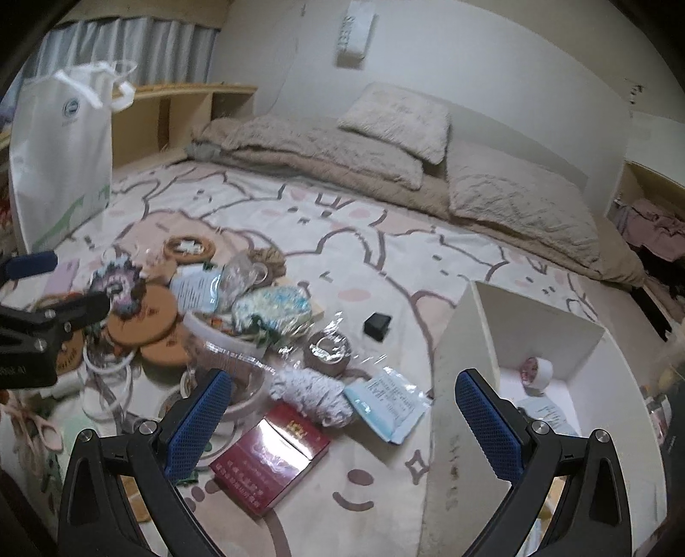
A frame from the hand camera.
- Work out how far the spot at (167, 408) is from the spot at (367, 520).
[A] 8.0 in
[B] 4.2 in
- A
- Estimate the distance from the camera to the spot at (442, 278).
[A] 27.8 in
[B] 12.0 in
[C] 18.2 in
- C
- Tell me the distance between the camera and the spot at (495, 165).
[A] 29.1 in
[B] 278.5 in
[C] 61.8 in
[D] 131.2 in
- A
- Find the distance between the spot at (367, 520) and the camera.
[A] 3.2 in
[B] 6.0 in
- B
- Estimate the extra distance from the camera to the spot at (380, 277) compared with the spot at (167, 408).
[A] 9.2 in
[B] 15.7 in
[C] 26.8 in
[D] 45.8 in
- A
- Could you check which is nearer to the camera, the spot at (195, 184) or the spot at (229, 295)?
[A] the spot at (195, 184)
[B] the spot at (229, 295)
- B
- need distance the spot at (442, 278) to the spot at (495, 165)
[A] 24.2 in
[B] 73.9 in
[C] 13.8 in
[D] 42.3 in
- A
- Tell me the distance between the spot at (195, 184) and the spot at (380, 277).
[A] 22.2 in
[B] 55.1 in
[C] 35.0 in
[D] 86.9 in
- A
